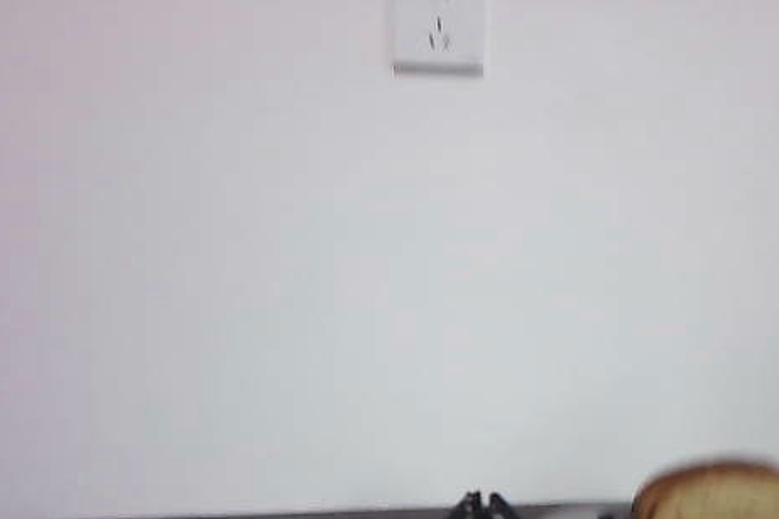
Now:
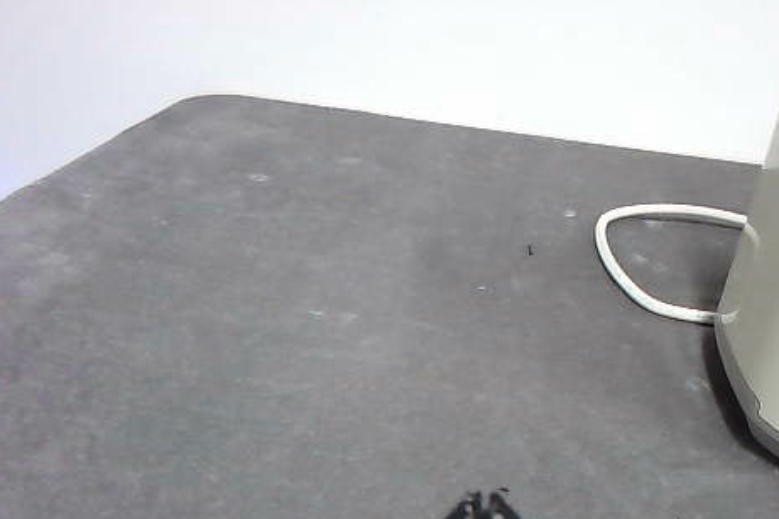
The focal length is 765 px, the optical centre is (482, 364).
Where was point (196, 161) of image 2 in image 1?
out of view
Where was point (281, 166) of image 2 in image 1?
out of view
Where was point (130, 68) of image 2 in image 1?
out of view
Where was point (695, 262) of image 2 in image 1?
out of view
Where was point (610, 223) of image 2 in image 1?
out of view
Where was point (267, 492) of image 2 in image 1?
out of view
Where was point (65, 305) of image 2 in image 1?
out of view
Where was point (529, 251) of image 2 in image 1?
out of view
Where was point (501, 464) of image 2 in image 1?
out of view
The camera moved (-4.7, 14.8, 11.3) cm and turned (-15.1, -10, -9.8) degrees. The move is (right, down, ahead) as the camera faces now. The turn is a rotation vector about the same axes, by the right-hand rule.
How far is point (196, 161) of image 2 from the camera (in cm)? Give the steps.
Match in image 1: out of view, so can't triangulate
Estimated depth: about 60.1 cm
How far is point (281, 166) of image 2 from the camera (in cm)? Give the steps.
Match in image 1: out of view, so can't triangulate
Estimated depth: about 61.3 cm
